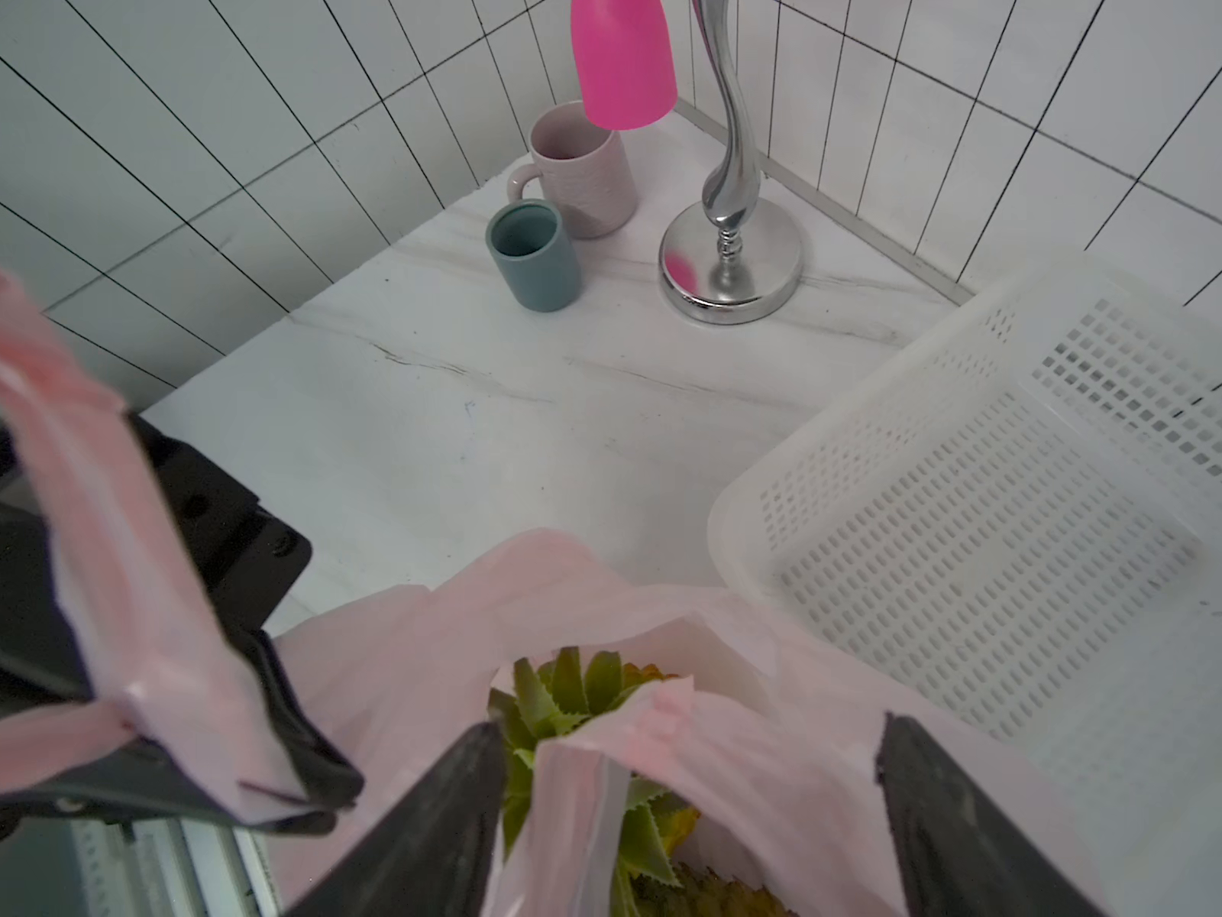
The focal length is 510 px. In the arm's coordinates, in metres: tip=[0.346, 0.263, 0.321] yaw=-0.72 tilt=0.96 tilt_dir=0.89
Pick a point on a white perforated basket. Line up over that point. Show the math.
White perforated basket: pixel (1078, 523)
Spot straight below the gripper: (711, 754)
Offset right in the image ≈ 0.282 m
Offset up in the image ≈ 0.146 m
Image right, in the arm's axes = (cos(yaw), sin(yaw)) = (cos(-0.72), sin(-0.72)) = (0.752, -0.659)
Image up, in the arm's axes = (-sin(yaw), cos(yaw)) = (0.659, 0.752)
Move = offset right * image right + offset up * image up = 0.282 * (0.752, -0.659) + 0.146 * (0.659, 0.752) = (0.308, -0.076) m
Target = tip + move = (0.346, 0.263) + (0.308, -0.076) = (0.654, 0.187) m
Distance to move = sqrt(0.308^2 + (-0.076)^2) = 0.317 m
Lined up before the move (within 0.02 m)? 0.317 >= 0.02, so no
